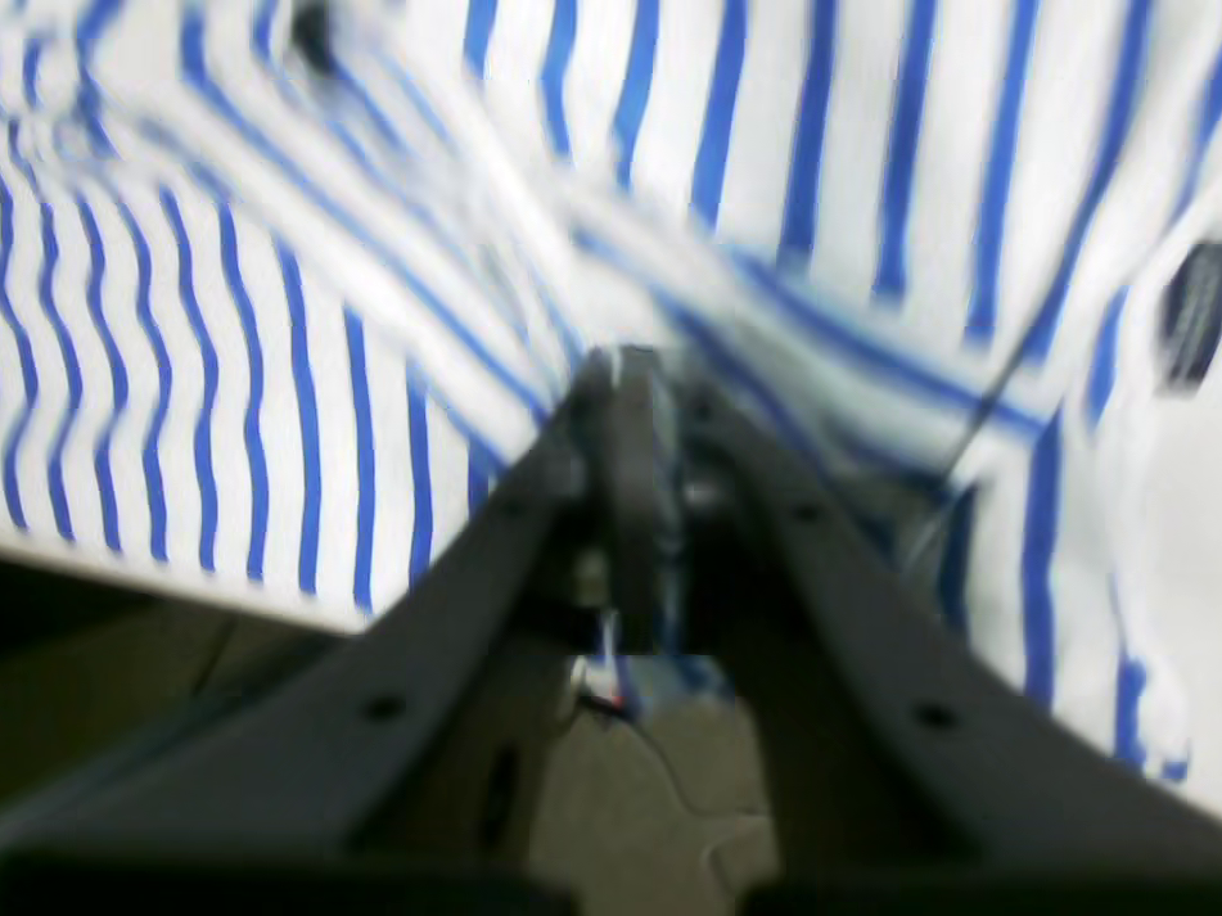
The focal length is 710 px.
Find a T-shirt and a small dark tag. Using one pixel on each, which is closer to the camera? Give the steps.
T-shirt: at (217, 344), depth ≈ 19.0 cm
Small dark tag: at (1199, 312), depth ≈ 13.8 cm
Depths: 13.8 < 19.0
Closer: small dark tag
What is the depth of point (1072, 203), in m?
0.133
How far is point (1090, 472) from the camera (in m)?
0.141
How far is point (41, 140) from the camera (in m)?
0.190
